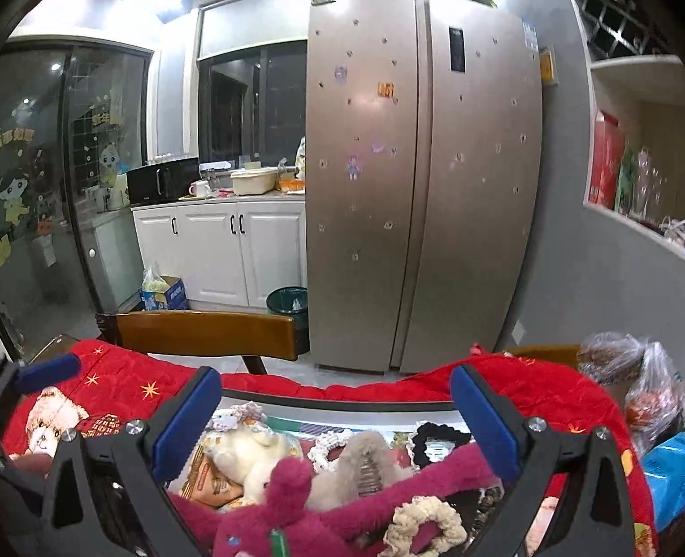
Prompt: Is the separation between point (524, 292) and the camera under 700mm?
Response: no

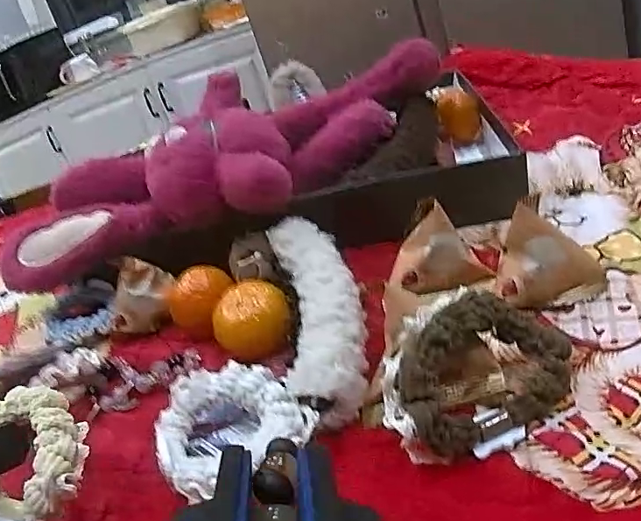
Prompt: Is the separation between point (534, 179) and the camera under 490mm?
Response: yes

